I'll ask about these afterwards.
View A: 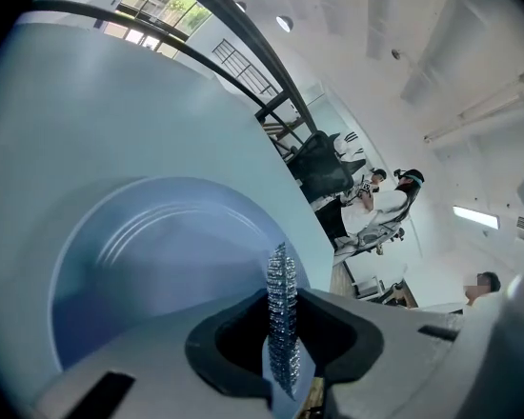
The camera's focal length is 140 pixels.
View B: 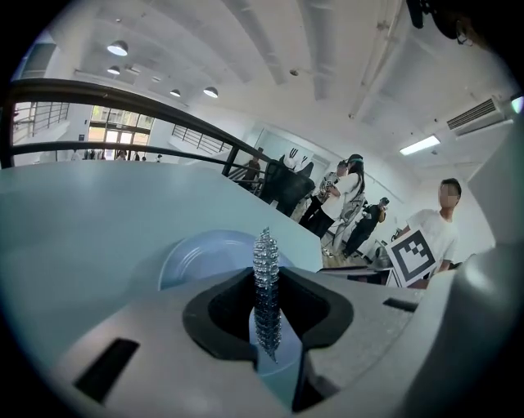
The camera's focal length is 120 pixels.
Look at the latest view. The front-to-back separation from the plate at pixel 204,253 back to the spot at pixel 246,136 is 4.212 meters.
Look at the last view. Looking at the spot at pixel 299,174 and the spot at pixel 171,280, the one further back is the spot at pixel 299,174.
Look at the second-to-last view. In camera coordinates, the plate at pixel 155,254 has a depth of 0.103 meters.
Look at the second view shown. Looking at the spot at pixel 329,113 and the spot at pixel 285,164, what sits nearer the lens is the spot at pixel 285,164.
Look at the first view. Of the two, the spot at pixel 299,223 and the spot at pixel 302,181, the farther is the spot at pixel 302,181.
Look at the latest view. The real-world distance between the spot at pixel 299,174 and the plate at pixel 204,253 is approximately 1.128 meters.
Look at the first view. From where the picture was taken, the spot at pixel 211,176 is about 0.225 meters away.
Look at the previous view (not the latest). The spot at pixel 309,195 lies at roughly 1.240 meters from the camera.
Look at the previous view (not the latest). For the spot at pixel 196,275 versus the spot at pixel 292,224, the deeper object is the spot at pixel 292,224.
